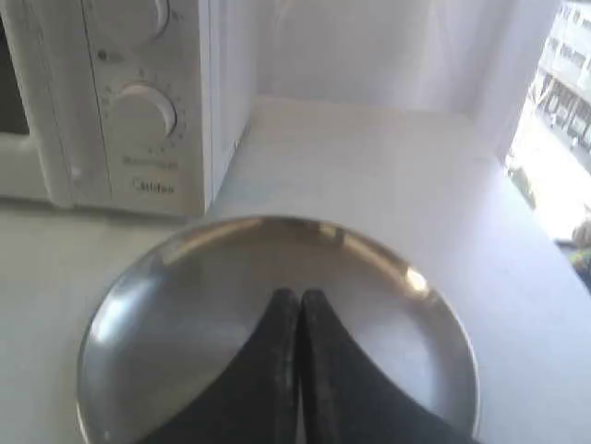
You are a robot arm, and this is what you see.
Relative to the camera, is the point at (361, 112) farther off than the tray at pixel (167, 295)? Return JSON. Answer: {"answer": true}
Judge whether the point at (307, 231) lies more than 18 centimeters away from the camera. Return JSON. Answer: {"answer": true}
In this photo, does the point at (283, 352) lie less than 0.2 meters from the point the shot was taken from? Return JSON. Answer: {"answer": true}
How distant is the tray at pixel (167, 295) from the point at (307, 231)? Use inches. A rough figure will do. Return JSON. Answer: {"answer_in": 5}
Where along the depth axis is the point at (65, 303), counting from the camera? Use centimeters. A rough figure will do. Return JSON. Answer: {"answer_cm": 33}
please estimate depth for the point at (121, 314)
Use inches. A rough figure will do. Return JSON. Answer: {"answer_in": 12}
